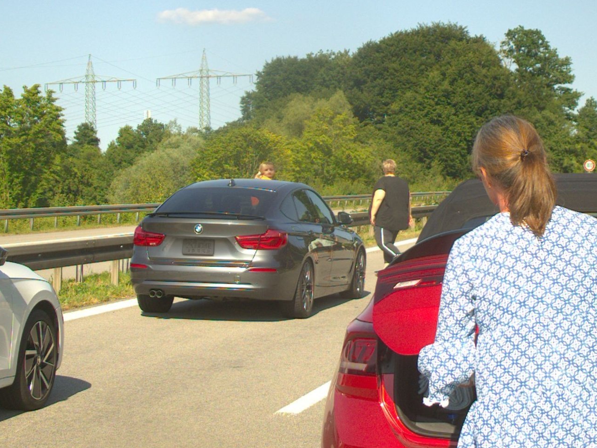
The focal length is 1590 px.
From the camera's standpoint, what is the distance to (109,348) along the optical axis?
13.7 metres

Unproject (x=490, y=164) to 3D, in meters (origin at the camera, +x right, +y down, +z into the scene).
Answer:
(0.49, -0.15, 4.03)

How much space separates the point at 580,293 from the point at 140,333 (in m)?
11.3

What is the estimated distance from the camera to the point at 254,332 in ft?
50.5

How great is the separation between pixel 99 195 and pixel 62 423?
5466 centimetres

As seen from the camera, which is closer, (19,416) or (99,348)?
(19,416)

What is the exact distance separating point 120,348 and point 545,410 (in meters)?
10.2

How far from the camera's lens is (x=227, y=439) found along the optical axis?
30.2 ft

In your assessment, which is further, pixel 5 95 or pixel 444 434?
pixel 5 95

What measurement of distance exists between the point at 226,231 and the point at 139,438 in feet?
23.0

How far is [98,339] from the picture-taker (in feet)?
47.5

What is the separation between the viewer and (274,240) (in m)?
16.2

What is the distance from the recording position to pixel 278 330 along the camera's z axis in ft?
51.7

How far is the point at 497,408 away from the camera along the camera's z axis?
12.9 feet

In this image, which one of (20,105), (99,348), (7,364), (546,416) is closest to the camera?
(546,416)

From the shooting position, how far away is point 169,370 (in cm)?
1239

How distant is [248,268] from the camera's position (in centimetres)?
1632

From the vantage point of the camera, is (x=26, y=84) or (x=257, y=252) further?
(x=26, y=84)

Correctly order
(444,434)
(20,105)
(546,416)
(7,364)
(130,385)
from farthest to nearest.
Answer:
(20,105), (130,385), (7,364), (444,434), (546,416)

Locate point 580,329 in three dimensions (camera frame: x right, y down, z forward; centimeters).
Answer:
(69, 26, 392)

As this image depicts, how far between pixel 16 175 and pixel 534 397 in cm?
7192

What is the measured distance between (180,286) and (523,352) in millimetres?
12500

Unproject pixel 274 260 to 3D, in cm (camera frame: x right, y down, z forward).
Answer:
(-24, 37, 1617)
